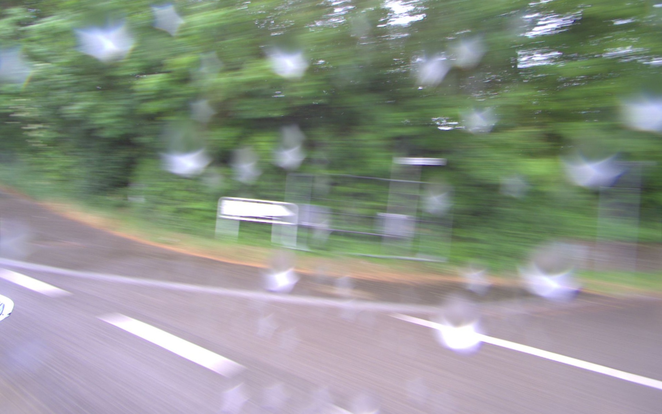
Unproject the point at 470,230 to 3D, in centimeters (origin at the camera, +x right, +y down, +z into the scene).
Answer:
(357, 37, 877)

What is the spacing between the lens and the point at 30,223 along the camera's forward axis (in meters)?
8.65

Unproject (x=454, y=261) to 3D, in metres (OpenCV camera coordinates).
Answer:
(3.02, 1.07, 8.38)

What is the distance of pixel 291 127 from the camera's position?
8743 mm

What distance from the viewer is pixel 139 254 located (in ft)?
22.7

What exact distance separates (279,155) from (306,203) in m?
1.25

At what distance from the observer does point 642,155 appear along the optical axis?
9629 millimetres

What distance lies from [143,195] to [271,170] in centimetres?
447

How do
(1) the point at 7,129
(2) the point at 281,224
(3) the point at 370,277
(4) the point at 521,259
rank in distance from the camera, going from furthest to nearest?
(1) the point at 7,129 > (4) the point at 521,259 > (2) the point at 281,224 > (3) the point at 370,277

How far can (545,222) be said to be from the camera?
9.03 metres

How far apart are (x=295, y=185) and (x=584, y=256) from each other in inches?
329

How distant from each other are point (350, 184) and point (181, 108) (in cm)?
447

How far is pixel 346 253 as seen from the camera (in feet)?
26.5

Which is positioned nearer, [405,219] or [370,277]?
[370,277]

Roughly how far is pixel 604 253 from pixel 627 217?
323 cm

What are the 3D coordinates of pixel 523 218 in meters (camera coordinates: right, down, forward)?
(4.78, 0.05, 8.50)

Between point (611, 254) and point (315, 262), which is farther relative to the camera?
point (611, 254)

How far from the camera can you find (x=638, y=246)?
10512mm

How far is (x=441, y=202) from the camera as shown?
829cm

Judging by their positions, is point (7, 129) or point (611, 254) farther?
point (7, 129)

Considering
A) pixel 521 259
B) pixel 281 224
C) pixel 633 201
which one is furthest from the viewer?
pixel 633 201

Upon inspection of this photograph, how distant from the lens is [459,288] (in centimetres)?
692

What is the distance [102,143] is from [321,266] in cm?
872
